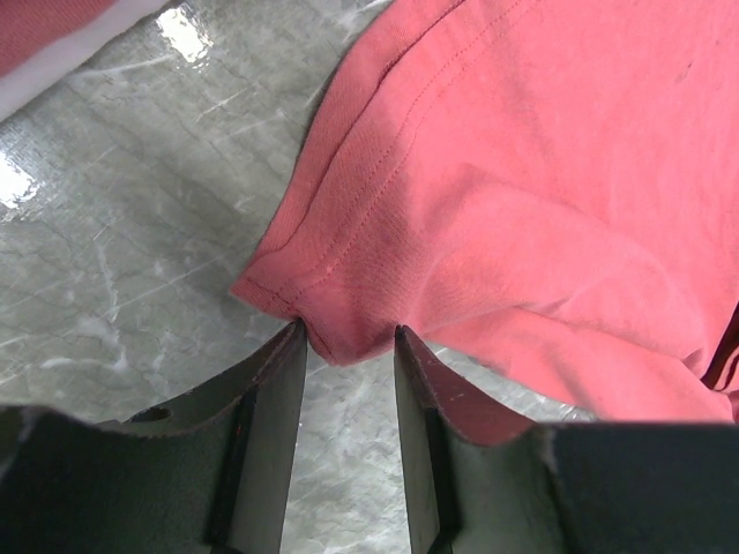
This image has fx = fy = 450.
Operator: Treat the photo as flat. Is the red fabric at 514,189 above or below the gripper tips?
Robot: above
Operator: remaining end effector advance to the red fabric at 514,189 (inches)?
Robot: ~3.1 in
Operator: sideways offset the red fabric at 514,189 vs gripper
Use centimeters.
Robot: right 7.0 cm
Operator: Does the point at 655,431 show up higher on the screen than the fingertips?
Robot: no
